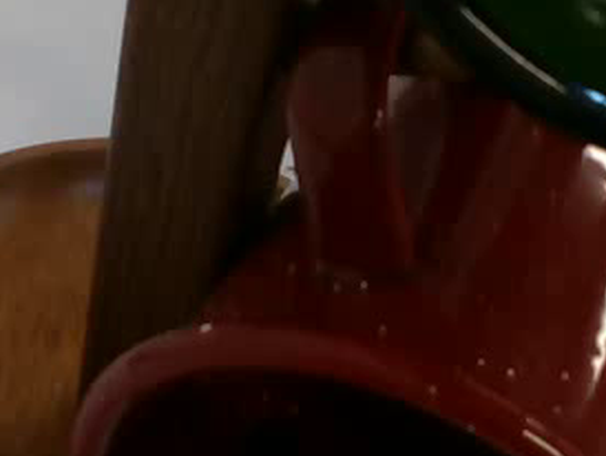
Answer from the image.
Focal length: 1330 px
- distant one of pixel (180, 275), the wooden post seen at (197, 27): Pixel (180, 275)
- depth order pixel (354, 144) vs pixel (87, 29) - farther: Pixel (87, 29)
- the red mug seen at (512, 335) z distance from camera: 17.9 cm
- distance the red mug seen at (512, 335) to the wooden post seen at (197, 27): 5.8 cm
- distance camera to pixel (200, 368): 18.3 cm
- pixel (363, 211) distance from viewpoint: 17.9 cm
